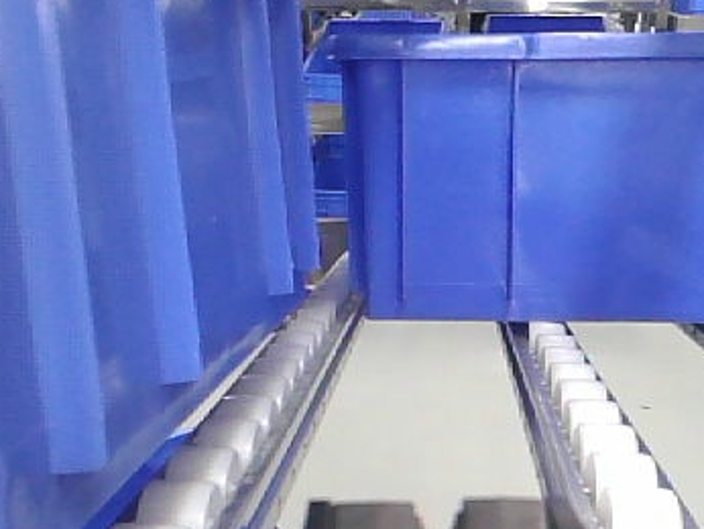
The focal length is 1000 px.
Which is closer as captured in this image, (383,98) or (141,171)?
(141,171)

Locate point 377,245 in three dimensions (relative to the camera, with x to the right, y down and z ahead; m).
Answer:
(0.015, -0.011, 0.602)

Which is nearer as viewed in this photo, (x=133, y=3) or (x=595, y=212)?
(x=133, y=3)

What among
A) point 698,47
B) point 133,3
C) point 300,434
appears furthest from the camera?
point 698,47

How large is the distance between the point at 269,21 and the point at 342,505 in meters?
0.455

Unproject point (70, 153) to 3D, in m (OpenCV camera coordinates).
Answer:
(-0.064, -0.025, 0.234)

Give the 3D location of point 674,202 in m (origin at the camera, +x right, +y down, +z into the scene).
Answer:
(0.192, -0.037, 0.585)

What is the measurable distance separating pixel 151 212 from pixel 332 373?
0.893ft

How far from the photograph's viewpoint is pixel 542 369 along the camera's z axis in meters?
0.526

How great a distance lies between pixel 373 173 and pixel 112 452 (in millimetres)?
341

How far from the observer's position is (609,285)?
59.8 cm

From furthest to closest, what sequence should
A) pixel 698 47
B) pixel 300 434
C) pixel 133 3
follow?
pixel 698 47
pixel 300 434
pixel 133 3

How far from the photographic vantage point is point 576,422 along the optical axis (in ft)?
1.301

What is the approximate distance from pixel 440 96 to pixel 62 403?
391 millimetres

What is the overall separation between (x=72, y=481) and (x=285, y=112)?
314mm

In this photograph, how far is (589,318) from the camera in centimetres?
60.5

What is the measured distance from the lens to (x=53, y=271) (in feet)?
0.756

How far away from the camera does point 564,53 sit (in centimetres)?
57.2

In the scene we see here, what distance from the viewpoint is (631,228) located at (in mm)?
590

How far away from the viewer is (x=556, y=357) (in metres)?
0.520

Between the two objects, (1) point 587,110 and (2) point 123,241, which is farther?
(1) point 587,110

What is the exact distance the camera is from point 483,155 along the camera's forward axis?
1.929 feet

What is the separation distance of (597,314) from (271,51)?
0.812 feet
